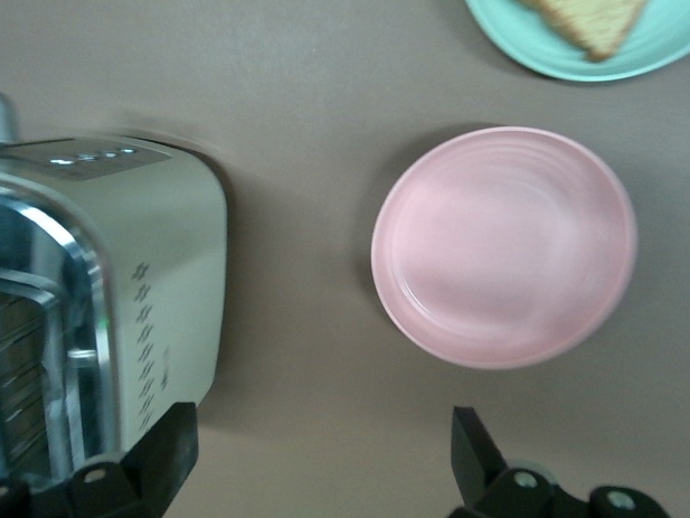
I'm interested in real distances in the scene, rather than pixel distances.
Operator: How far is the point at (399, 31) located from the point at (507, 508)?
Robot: approximately 314 mm
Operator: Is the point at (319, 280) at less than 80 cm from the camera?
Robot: yes
